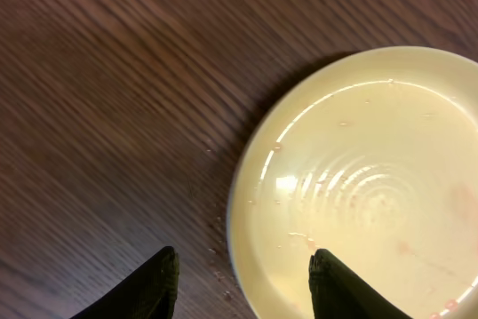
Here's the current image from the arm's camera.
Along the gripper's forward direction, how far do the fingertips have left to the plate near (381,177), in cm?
8.9

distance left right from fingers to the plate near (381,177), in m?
right by 0.087

